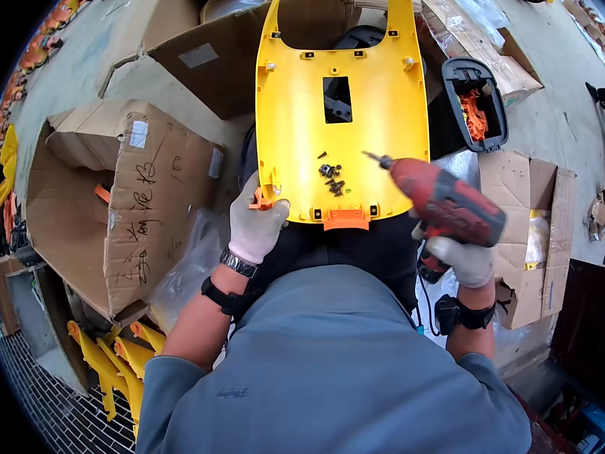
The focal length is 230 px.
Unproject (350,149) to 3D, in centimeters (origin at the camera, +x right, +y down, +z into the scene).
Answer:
(8.2, -13.7, 38.5)

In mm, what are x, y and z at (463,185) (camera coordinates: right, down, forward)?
(162, -44, 191)

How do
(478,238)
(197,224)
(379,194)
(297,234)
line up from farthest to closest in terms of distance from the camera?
1. (197,224)
2. (297,234)
3. (379,194)
4. (478,238)

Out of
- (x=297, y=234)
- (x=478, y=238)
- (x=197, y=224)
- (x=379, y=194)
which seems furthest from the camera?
(x=197, y=224)

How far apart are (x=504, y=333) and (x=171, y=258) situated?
1206 millimetres

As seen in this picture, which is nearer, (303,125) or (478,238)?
(478,238)

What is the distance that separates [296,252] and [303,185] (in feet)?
0.387

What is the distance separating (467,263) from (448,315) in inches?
4.40

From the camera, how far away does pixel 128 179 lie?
0.389 meters

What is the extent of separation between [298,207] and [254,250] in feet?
0.354

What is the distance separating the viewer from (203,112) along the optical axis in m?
0.821

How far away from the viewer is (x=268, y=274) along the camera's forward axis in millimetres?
403

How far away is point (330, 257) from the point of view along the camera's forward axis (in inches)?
15.90

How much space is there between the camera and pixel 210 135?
33.01 inches

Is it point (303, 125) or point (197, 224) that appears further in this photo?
point (197, 224)

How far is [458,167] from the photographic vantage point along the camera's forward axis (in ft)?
2.529

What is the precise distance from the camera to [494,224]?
174 mm

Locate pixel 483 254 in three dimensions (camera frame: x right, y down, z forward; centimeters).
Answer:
(21.4, 3.3, 21.4)

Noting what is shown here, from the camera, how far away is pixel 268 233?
0.324 m

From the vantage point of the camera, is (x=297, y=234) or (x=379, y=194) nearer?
(x=379, y=194)

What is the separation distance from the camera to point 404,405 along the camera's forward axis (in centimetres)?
13.3

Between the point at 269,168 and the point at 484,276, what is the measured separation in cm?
34.8

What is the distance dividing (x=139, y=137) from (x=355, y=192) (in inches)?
18.40
